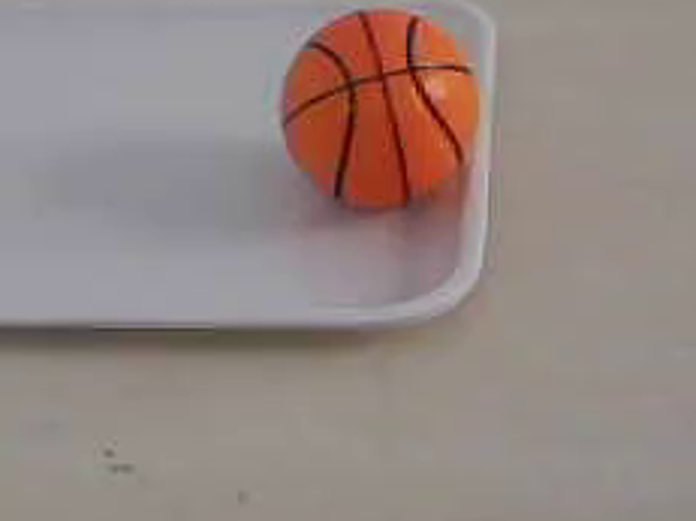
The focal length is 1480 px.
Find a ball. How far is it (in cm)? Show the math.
Pixel: (384, 109)
Opposite edges: (281, 111), (480, 111)
Span in the image = 480 - 281 = 199 px
Actual span: about 5.8 cm
Depth = focal length * actual span / span in the image = 1480 * 5.8 / 199 = 43.1 cm
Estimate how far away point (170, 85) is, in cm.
53.6
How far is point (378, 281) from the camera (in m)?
0.43
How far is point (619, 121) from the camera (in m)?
0.50
